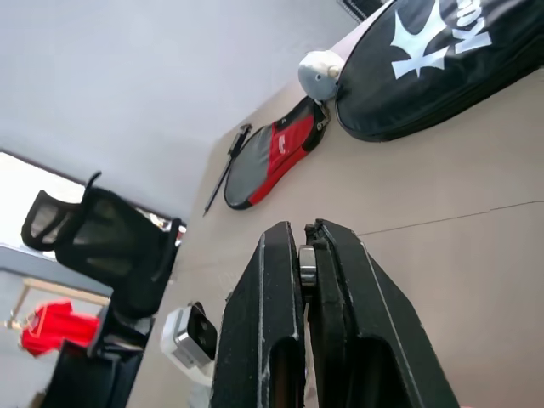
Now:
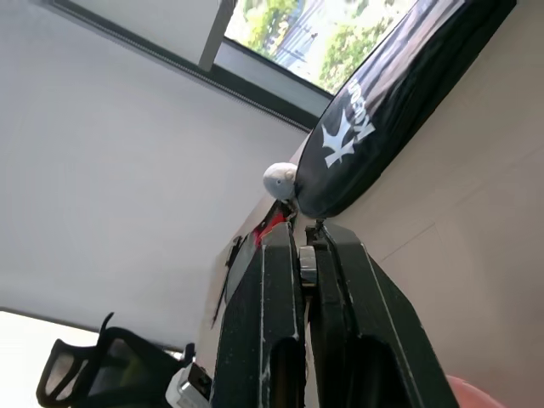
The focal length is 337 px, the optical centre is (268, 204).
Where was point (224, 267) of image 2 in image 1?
[226, 155]
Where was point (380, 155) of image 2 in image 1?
[483, 83]
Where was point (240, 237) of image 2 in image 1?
[251, 126]
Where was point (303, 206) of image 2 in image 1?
[345, 116]
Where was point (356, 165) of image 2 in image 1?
[441, 86]
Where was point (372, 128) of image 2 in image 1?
[487, 41]
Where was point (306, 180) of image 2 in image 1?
[356, 85]
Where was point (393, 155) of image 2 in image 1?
[501, 86]
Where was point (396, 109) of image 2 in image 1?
[541, 21]
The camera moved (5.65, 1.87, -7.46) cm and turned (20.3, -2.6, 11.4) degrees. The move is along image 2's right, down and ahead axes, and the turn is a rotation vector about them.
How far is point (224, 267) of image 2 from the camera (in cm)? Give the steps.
Same point in image 1: (226, 155)
Lens distortion: small
Without the rotation = (226, 155) rotated by (-20.3, 2.6, -11.4) degrees = (244, 283)
Shift in x = 244 − 224 = 20 px
Pixels from centre = 244 − 268 = -24 px
Depth = (focal length × move right − pixels from centre × move ahead) / shift = (337 × 5.65 − (-24) × (-7.46)) / 20 = (1904.05 − 179.04) / 20 = 1725.01 / 20 = 86.3 cm
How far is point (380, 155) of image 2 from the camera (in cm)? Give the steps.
Same point in image 1: (483, 83)
Lens distortion: small
Without the rotation = (483, 83) rotated by (-20.3, 2.6, -11.4) degrees = (471, 166)
Shift in x = 471 − 380 = 91 px
Pixels from centre = 471 − 268 = 203 px
Depth = (focal length × move right − pixels from centre × move ahead) / shift = (337 × 5.65 − 203 × (-7.46)) / 91 = (1904.05 − (-1514.38)) / 91 = 3418.43 / 91 = 37.6 cm
